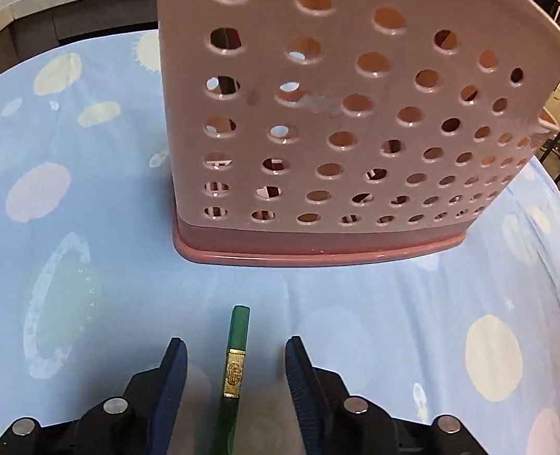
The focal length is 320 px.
- The surface at (247, 405) — depth, in centimetres?
- 11 cm.
- The surface at (213, 240) — depth, in centimetres?
- 14 cm.
- The surface at (496, 139) — depth, in centimetres?
- 11 cm.
- The surface at (479, 306) — depth, in centimetres?
- 16 cm.
- The surface at (140, 310) — depth, in centimetres?
- 12 cm.
- The surface at (110, 218) — depth, in centimetres?
- 15 cm.
- How far is it from the surface at (140, 310) over to the surface at (110, 218), in centimetres?
- 5 cm.
- Tell me the distance from the viewpoint to the surface at (56, 104). I need it in centimetres.
- 20 cm.
